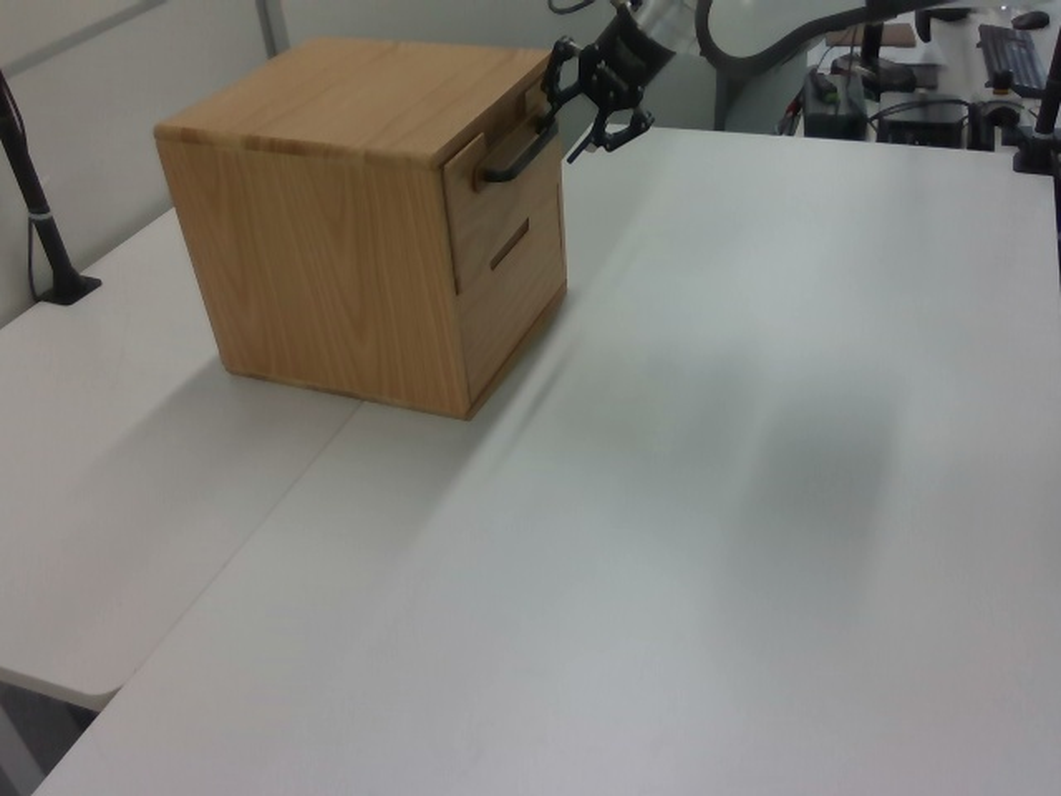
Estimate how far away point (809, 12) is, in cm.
87.7
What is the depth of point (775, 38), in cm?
89.3
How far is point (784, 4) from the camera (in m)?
0.879
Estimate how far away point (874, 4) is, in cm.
85.9
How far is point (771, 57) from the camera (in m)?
0.908
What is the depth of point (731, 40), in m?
0.903
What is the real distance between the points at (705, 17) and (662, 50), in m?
0.155
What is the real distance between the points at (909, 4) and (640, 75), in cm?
29.7
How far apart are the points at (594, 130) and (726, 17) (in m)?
0.264
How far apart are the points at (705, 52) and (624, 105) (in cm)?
18.3
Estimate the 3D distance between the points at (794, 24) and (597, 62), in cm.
26.6
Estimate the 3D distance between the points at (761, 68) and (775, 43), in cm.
2.8
